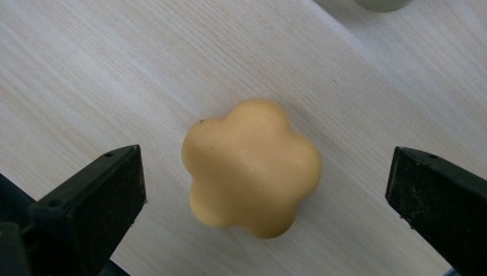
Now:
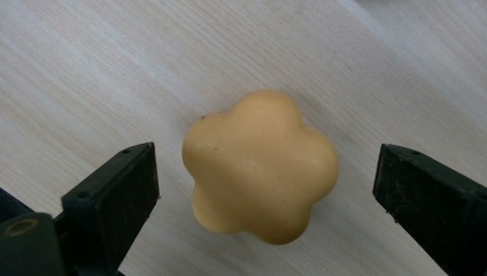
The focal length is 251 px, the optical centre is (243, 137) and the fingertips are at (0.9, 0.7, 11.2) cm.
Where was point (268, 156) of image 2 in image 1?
[258, 156]
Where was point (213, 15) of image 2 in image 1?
[213, 32]
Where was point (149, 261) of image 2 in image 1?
[147, 257]
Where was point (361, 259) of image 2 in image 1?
[346, 259]
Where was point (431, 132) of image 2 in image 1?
[409, 141]
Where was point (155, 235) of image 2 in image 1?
[154, 231]
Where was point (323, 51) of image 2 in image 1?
[311, 65]
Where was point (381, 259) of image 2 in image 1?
[365, 259]
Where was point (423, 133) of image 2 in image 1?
[401, 141]
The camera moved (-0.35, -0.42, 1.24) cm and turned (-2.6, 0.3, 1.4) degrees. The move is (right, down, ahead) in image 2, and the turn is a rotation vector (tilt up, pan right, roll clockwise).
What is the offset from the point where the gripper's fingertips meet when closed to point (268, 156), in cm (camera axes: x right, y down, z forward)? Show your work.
In image 1: (258, 156)
Lens distortion: small
With the camera's turn undone = (258, 156) rotated by (2.6, -0.3, -1.4) degrees = (257, 144)
Shift in y = 144 - 156 = -12 px
Pixels from centre = 144 - 137 = 7 px
Depth = (focal length * move down - pixels from centre * move ahead) / shift = (251 * (-0.42) - 7 * 1.24) / (-12) = (-105.42 - 8.68) / (-12) = -114.1 / (-12) = 9.5 cm
Right of the camera = (x - centre x) * depth / focal length = (268 - 243) * 9.5 / 251 = 0.9 cm
Down from the camera = (y - centre y) * depth / focal length = (156 - 137) * 9.5 / 251 = 0.7 cm
Offset = (right, down, depth) - fingertips = (0.9, 0.7, 9.5) - (0.9, 0.7, 11.2) = (0.0, 0.0, -1.7) cm
If I closed now, would that point be between the fingertips? yes
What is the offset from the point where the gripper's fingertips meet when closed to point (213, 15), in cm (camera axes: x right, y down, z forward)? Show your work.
In image 1: (213, 32)
Lens distortion: small
With the camera's turn undone = (213, 32) rotated by (2.6, -0.3, -1.4) degrees = (208, 19)
Shift in x = 208 - 213 = -5 px, too small to triangulate
Depth by eye ~ 11.9 cm
Right of the camera = (x - centre x) * depth / focal length = (213 - 243) * 11.9 / 251 = -1.4 cm
Down from the camera = (y - centre y) * depth / focal length = (15 - 137) * 11.9 / 251 = -5.8 cm
Offset = (right, down, depth) - fingertips = (-1.4, -5.8, 11.9) - (0.9, 0.7, 11.2) = (-2.3, -6.5, 0.7) cm
If I closed now, would that point be between the fingertips? no
